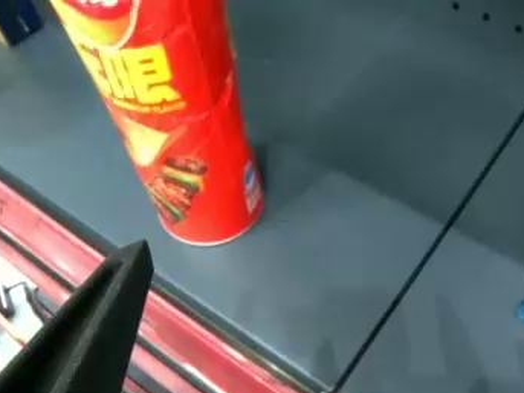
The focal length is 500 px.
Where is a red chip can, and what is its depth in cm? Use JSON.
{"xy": [152, 43], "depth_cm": 17.9}
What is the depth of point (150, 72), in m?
0.190
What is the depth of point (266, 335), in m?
0.274
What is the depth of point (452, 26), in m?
0.369
